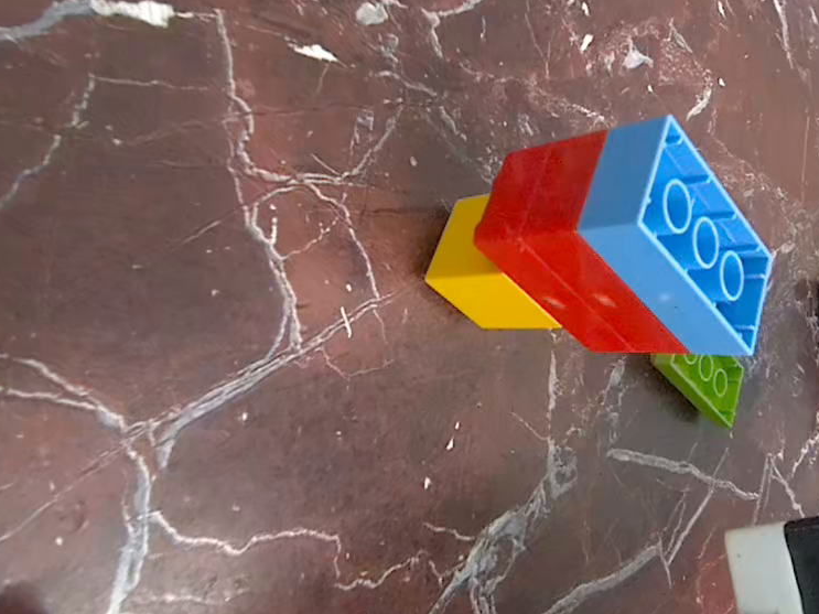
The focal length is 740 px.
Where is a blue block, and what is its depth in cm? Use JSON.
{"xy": [660, 223], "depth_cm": 18.8}
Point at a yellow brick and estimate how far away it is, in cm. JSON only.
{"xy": [470, 278], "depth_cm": 24.1}
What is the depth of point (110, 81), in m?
0.190
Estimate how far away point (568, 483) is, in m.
0.305
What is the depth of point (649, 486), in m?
0.346
